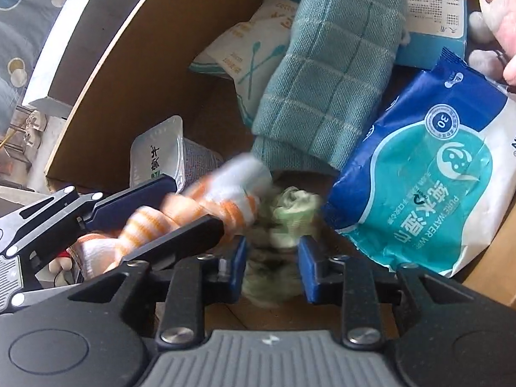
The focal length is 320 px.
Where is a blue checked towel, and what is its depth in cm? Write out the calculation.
Location: (321, 97)
Opposite edges: (286, 53), (382, 92)
Size in the image = √((382 − 286)² + (92 − 53)²) = 104 px
Real size ≈ 7.3 cm
Distance = focal length × real size / size in the image = 320 × 7.3 / 104 = 22.5 cm
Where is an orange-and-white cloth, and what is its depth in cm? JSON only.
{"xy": [229, 192], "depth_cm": 18.0}
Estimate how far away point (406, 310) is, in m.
0.07
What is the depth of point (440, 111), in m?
0.17
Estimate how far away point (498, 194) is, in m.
0.14
